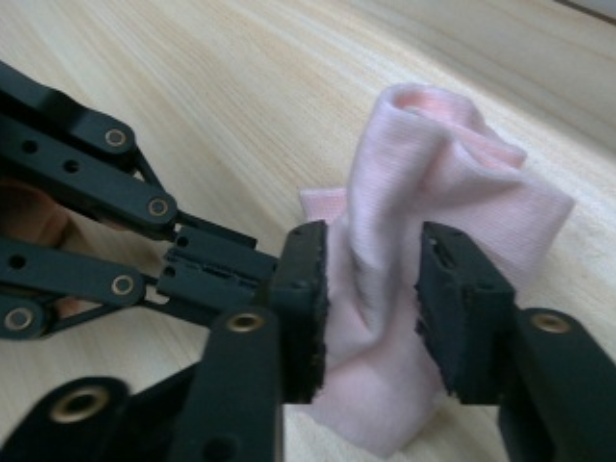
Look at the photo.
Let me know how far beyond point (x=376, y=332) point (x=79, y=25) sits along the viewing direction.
approximately 151 mm

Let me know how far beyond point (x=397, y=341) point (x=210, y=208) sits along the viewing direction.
approximately 77 mm

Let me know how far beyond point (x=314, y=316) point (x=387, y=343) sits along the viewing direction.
approximately 21 mm

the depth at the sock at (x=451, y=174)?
approximately 83 mm

